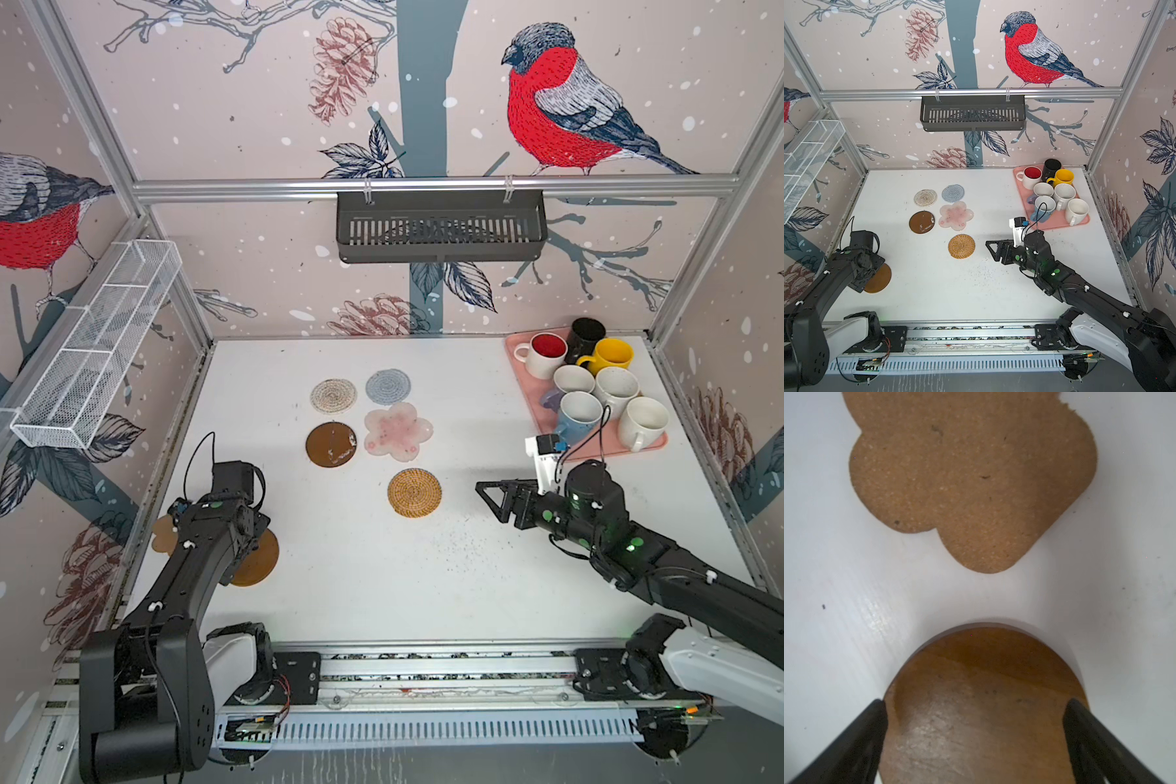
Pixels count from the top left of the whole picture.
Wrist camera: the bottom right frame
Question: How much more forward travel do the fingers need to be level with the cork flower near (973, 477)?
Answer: 56 mm

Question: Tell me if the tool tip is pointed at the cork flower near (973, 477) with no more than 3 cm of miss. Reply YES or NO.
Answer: NO

